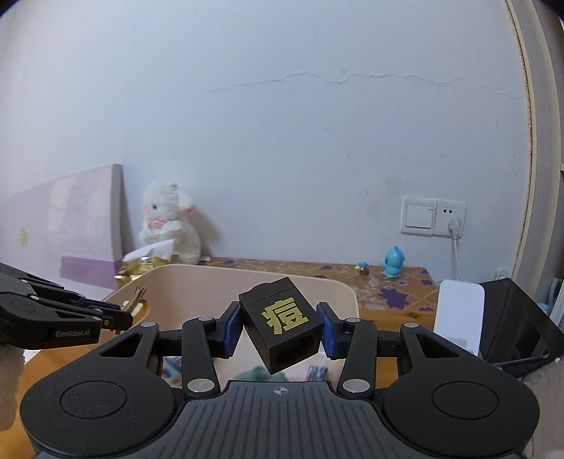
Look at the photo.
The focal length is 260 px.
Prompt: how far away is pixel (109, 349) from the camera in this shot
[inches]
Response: 2.7 inches

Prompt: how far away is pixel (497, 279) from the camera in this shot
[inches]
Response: 22.2 inches

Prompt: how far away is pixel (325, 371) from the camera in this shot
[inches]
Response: 12.1 inches

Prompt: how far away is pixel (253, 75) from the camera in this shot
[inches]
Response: 20.8 inches

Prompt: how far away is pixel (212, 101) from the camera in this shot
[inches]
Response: 22.4 inches

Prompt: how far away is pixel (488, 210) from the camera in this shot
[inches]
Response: 20.6 inches

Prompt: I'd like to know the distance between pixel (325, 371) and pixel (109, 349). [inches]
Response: 11.5 inches

